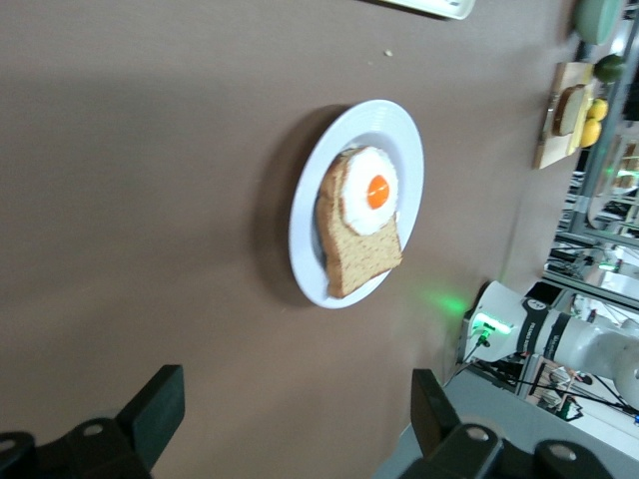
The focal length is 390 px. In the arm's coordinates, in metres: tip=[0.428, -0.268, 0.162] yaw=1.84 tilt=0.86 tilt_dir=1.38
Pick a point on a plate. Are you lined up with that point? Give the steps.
Plate: pixel (304, 229)
Spot straight below the gripper: (133, 264)
Offset right in the picture ≈ 0.141 m
Offset up in the picture ≈ -0.010 m (measured in the arm's xy plane; from this camera angle, the point appears above the landing spot)
Picture right, in the arm's axes = (cos(yaw), sin(yaw)) = (cos(1.84), sin(1.84)) = (-0.266, 0.964)
Picture up, in the arm's axes = (-sin(yaw), cos(yaw)) = (-0.964, -0.266)
Move = offset right * picture right + offset up * picture up = 0.141 * (-0.266, 0.964) + (-0.010) * (-0.964, -0.266) = (-0.028, 0.139) m
Target = tip + move = (0.428, -0.268) + (-0.028, 0.139) = (0.400, -0.129) m
Length of the move = sqrt((-0.028)^2 + 0.139^2) = 0.142 m
Lined up (within 0.02 m)? 0.142 >= 0.02, so no
